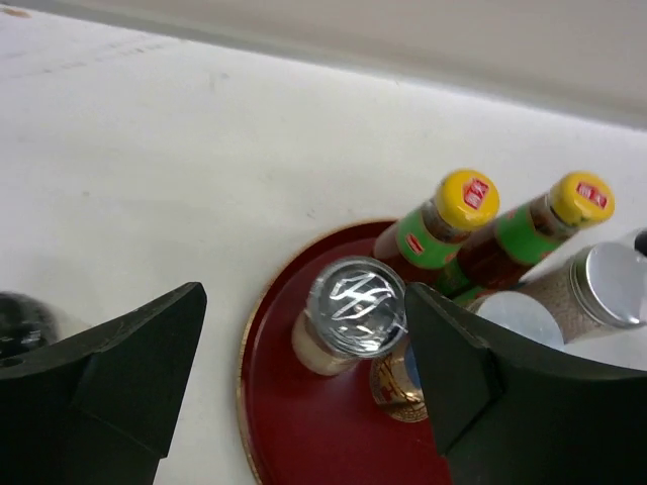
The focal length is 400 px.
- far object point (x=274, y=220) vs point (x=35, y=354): point (x=274, y=220)
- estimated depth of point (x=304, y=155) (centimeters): 43.4
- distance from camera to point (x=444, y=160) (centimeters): 46.4
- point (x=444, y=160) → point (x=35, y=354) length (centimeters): 45.3
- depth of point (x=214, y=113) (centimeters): 43.6
